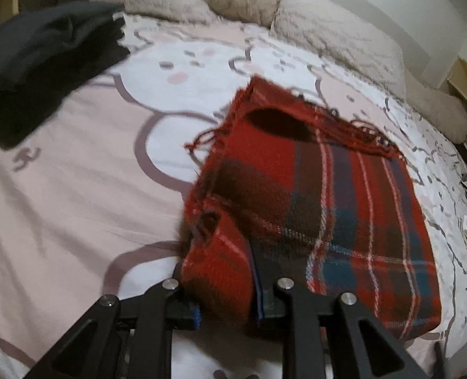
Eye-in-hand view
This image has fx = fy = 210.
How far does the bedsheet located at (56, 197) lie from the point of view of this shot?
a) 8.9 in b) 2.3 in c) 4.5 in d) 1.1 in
c
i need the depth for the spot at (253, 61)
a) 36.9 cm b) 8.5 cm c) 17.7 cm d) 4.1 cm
a
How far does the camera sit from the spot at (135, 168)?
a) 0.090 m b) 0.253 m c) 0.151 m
c
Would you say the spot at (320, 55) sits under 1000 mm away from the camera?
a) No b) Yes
b
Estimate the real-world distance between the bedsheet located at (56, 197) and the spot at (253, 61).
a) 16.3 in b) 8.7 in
a
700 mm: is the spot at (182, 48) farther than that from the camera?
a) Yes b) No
b
